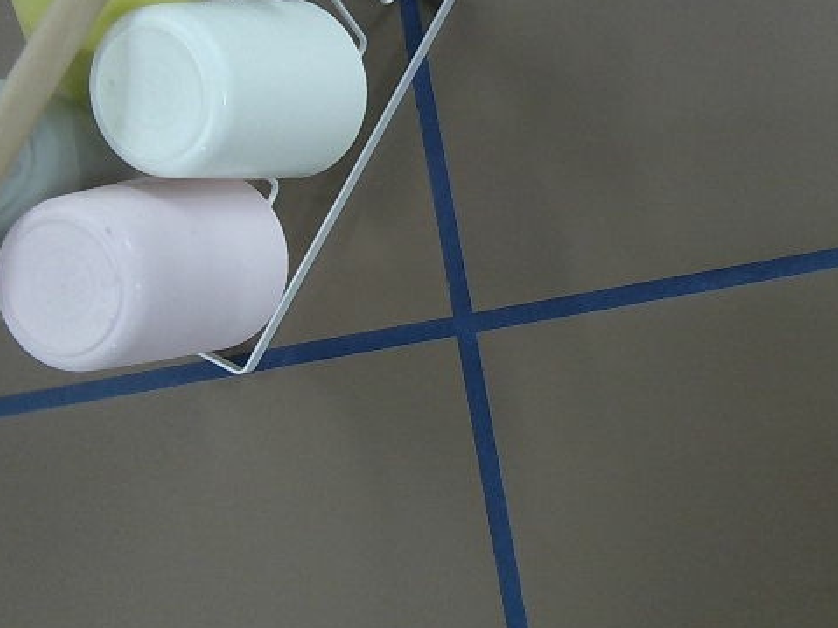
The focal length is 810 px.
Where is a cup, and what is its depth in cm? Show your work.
Position in the image: (142, 270)
Edges: (127, 182), (157, 360)
Apparent span = √((157 - 127)² + (360 - 182)²) = 181 px
Physical span ≈ 6.1 cm
Distance from the camera = focal length · physical span / apparent span = 810 · 6.1 / 181 = 27.3 cm
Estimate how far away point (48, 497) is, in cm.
40.9
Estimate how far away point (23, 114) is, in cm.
25.9
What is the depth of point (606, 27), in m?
0.426
